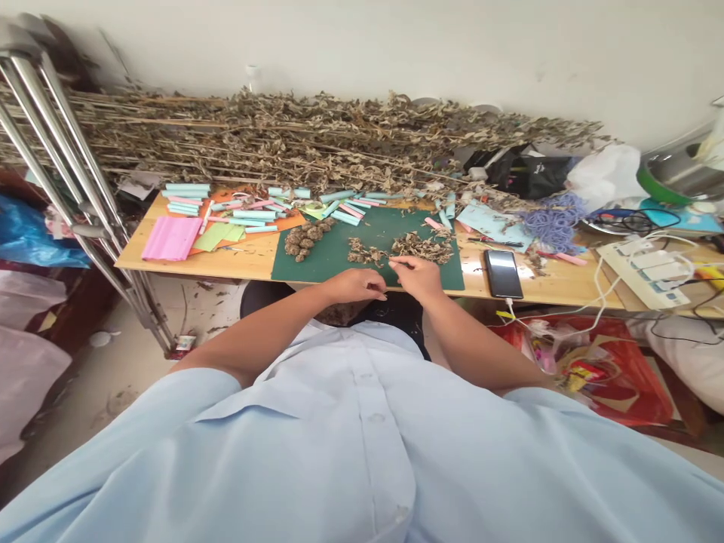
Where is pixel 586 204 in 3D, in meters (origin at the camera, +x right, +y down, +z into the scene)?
(0.544, -0.214, 0.650)

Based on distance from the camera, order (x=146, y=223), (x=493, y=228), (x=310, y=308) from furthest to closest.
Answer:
1. (x=493, y=228)
2. (x=146, y=223)
3. (x=310, y=308)

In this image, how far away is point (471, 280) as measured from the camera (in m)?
0.61

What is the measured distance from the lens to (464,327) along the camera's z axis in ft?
1.41

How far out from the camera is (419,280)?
474mm

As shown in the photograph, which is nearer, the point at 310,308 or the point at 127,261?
the point at 310,308

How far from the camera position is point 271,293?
0.65 meters

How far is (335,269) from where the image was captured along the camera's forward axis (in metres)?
0.54

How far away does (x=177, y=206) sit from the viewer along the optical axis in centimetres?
54.6

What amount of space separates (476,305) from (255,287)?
46.44 inches

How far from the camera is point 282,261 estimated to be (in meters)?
0.53

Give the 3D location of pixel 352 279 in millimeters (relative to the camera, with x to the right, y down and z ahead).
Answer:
(-20, 20, 453)

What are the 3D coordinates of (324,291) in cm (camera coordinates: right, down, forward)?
(-7.1, 5.1, 44.0)

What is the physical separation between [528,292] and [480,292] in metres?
0.12

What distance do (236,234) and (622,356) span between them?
56.06 inches

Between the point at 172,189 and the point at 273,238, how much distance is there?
0.962 ft

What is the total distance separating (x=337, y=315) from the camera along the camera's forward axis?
3.916ft

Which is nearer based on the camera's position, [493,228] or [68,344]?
[493,228]

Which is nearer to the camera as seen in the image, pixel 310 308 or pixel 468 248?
pixel 310 308

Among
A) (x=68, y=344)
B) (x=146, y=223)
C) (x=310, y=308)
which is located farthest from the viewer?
(x=68, y=344)

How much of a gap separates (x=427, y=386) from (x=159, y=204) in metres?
0.74

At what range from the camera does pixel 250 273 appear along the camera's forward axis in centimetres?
50.9

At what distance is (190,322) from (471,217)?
129.4cm
